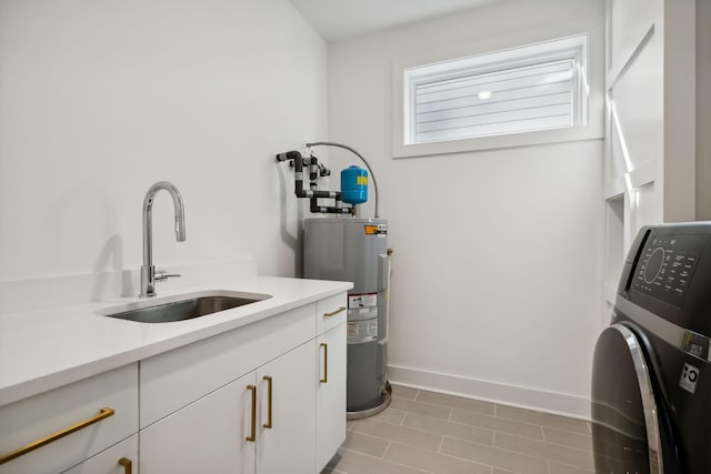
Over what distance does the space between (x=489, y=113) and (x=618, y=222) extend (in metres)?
1.10

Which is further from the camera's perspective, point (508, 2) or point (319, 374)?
point (508, 2)

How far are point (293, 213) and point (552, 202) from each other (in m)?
1.70

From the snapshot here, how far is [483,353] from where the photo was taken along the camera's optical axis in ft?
7.52

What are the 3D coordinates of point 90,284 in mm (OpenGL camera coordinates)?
(-895, -161, -1123)

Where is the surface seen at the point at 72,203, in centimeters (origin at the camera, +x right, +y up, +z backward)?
(-92, 11, -109)

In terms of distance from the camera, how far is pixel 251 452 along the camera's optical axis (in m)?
1.01

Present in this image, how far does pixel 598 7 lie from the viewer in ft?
6.64

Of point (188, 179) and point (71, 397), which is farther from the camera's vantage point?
point (188, 179)

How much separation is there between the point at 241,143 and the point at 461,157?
148 cm

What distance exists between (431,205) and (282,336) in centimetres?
162

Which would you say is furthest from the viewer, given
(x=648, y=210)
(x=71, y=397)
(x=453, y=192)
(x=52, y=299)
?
(x=453, y=192)

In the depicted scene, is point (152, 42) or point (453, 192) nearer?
point (152, 42)

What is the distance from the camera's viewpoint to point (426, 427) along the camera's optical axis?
1.92m

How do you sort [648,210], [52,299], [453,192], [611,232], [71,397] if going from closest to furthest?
1. [71,397]
2. [52,299]
3. [648,210]
4. [611,232]
5. [453,192]

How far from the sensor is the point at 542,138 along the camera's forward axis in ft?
7.00

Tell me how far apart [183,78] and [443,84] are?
186 centimetres

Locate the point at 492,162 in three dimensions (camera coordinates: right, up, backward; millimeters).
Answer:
(938, 509, -2273)

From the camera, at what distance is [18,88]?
96cm

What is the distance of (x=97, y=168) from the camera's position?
1156 millimetres

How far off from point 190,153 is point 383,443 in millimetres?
1757

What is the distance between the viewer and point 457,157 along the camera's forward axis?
2367 mm

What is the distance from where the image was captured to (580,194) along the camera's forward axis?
6.79ft
